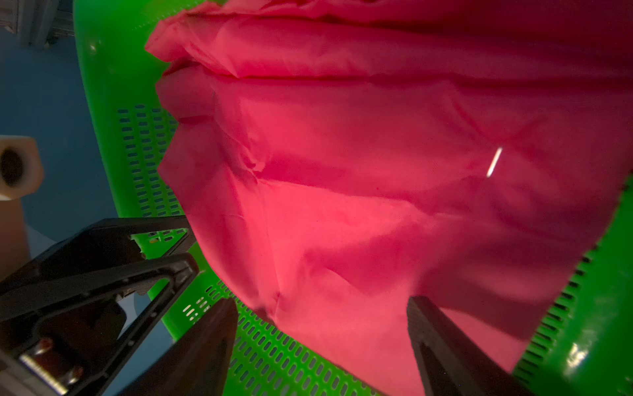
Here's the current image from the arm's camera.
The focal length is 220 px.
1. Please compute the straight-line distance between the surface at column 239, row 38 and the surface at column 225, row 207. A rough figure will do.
About 11 centimetres
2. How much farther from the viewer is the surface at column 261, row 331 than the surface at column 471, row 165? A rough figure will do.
About 11 centimetres
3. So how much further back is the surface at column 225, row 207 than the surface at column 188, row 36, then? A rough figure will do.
About 4 centimetres
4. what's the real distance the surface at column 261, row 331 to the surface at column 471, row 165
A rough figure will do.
About 19 centimetres
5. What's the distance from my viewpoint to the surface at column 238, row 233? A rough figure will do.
About 17 centimetres
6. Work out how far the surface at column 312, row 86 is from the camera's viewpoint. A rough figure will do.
About 10 centimetres
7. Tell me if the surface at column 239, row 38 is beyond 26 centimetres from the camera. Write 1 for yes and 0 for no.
0
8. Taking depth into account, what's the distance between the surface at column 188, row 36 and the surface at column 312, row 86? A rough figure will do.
About 8 centimetres
